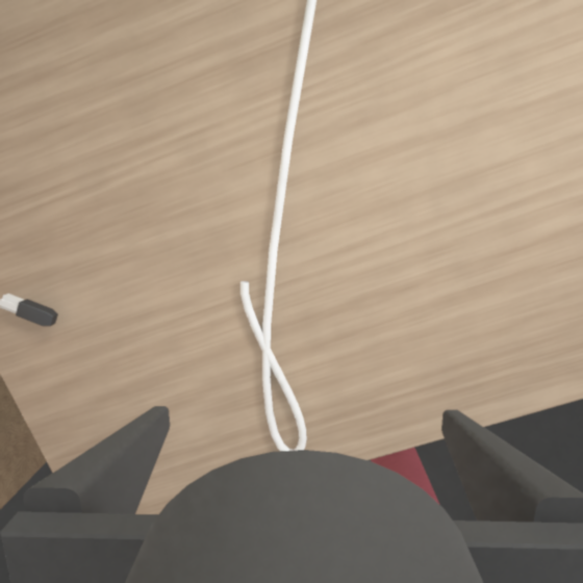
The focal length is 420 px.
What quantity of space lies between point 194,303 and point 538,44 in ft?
1.087

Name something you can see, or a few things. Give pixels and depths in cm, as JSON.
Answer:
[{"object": "plug", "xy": [29, 310], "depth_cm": 35.6}]

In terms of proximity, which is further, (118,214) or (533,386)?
(533,386)

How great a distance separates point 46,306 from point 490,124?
39.3 cm

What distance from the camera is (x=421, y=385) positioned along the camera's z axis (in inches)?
14.68

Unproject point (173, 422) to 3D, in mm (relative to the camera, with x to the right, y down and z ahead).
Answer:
(-108, 120, 388)

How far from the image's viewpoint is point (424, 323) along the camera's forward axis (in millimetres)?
360

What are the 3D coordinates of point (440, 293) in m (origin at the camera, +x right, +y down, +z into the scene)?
(0.125, 0.001, 0.354)

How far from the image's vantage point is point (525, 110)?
1.052ft

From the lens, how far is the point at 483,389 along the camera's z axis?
372 millimetres

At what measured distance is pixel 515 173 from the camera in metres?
0.331

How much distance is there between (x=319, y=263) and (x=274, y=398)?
12.8 cm

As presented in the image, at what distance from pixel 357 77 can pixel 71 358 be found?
0.336 meters

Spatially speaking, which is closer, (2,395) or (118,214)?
(118,214)

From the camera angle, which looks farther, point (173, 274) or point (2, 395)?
point (2, 395)

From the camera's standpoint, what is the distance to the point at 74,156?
1.108 ft

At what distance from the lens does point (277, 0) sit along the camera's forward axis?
1.013ft

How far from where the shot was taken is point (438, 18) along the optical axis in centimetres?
30.8
